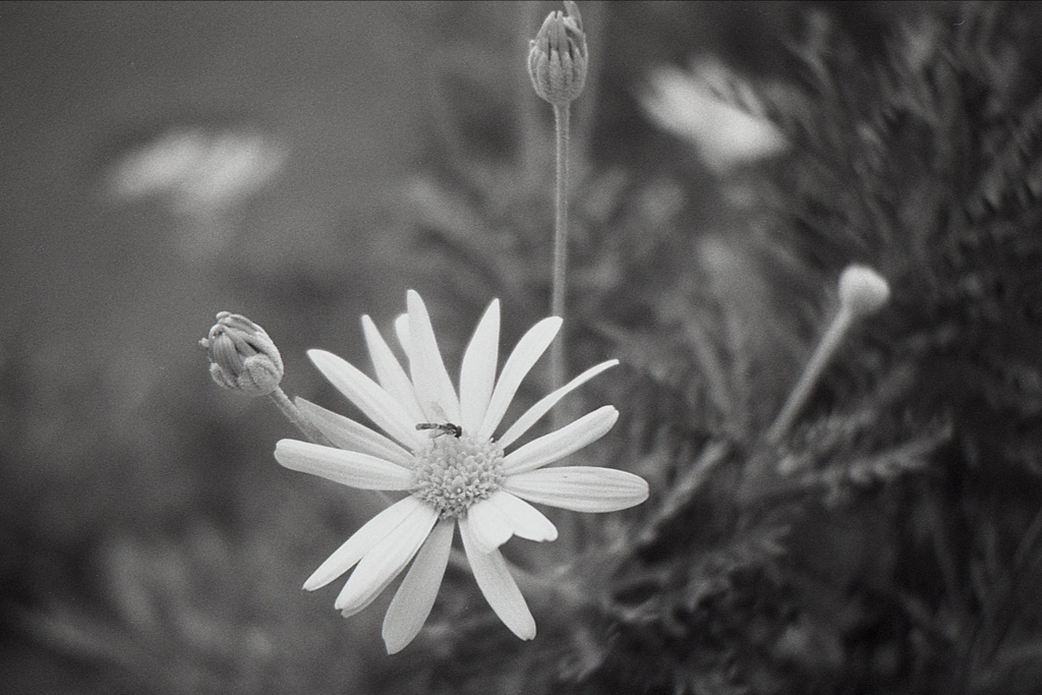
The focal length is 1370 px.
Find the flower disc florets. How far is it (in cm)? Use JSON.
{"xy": [458, 473], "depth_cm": 19.7}
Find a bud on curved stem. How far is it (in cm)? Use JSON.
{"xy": [851, 309], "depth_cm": 21.4}
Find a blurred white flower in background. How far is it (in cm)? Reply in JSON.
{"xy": [197, 177], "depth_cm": 34.4}
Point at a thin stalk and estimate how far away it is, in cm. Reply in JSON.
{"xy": [561, 243], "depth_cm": 19.7}
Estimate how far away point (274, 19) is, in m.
0.436
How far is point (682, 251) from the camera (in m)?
0.318
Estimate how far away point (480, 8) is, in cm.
37.4
